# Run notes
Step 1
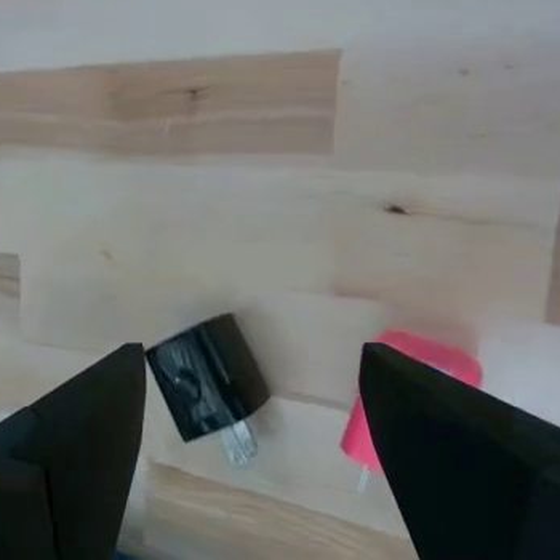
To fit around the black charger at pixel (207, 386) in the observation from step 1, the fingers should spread 38 mm.
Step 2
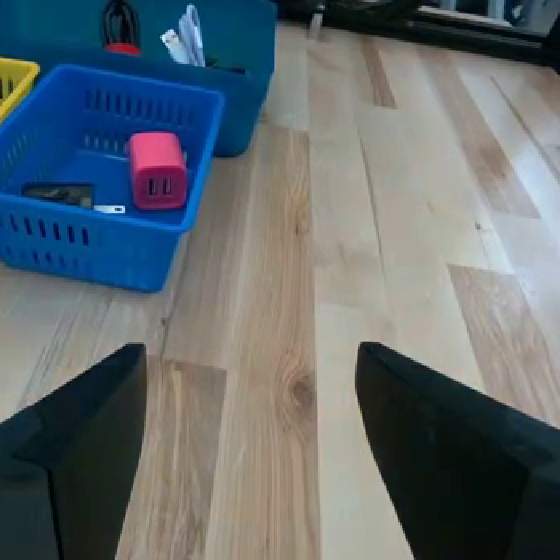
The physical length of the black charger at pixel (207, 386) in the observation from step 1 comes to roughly 55 mm.
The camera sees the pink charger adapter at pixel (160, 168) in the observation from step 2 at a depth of 306 mm.
